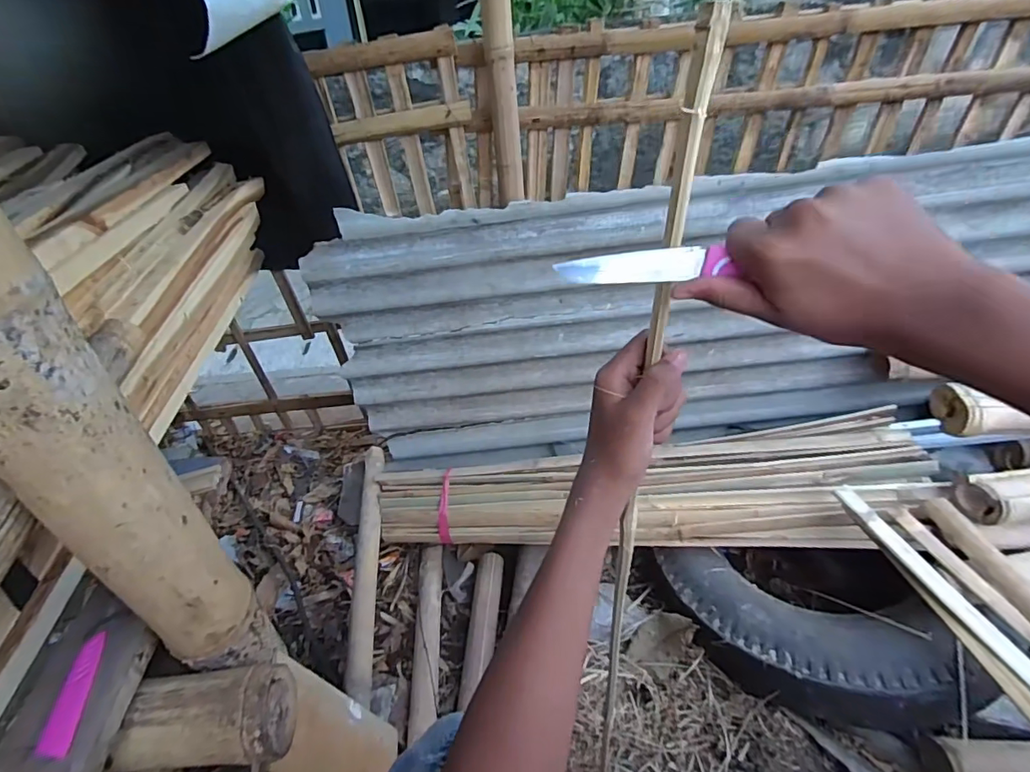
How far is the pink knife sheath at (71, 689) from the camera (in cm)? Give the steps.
Edges: (99, 631), (47, 760)
Real size ~ 12.1 cm
Size in the image = sqrt((99 - 47)**2 + (760 - 631)**2) = 139 px
Focal length ~ 510 px
Distance from the camera = focal length * real size / size in the image = 510 * 12.1 / 139 = 44.4 cm
